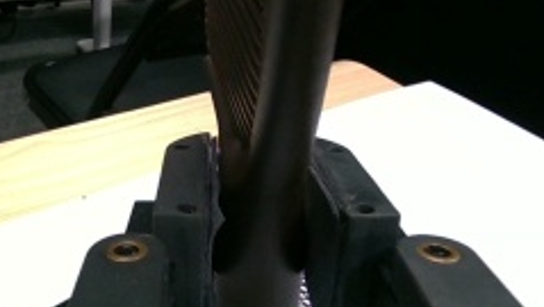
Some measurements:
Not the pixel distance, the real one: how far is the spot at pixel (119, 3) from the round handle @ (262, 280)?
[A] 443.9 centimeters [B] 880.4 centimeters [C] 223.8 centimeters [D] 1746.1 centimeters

[C]

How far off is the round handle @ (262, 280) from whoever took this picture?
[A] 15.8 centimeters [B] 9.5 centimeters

[B]

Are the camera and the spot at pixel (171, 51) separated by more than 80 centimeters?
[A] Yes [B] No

[B]

